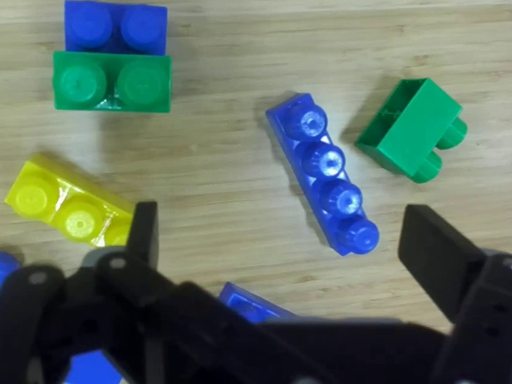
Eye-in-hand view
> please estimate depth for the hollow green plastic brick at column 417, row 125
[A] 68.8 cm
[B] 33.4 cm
[B]
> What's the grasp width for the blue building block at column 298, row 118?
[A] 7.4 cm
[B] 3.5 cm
[B]
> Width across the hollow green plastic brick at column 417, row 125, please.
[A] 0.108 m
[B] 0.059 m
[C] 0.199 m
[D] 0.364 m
[B]
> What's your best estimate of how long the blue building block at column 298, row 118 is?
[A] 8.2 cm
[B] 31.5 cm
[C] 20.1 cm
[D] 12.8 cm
[D]
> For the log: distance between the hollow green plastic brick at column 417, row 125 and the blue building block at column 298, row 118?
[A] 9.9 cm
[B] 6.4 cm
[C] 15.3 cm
[A]
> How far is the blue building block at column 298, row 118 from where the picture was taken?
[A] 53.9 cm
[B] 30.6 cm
[B]
